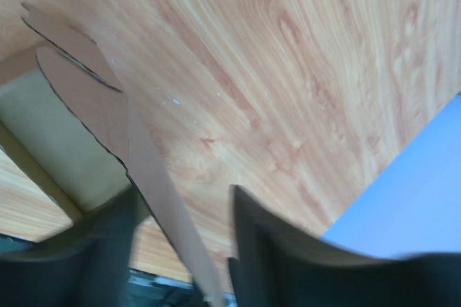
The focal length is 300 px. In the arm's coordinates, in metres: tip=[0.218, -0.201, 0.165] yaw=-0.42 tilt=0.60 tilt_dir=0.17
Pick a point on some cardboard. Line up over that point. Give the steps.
Cardboard: pixel (66, 128)
Going straight down, the gripper lands at: (97, 91)
Offset right in the picture: about -0.033 m
Offset up in the picture: about -0.030 m
Picture right, in the arm's axes = (cos(yaw), sin(yaw)) = (cos(-0.42), sin(-0.42)) = (0.913, -0.408)
Picture up, in the arm's axes = (-sin(yaw), cos(yaw)) = (0.408, 0.913)
Move = offset right * picture right + offset up * picture up = -0.033 * (0.913, -0.408) + (-0.030) * (0.408, 0.913) = (-0.042, -0.014) m
Goal = tip + move = (0.218, -0.201) + (-0.042, -0.014) = (0.176, -0.215) m
Distance to move = sqrt((-0.042)^2 + (-0.014)^2) = 0.044 m
Already lined up (within 0.02 m)? 0.044 >= 0.02, so no
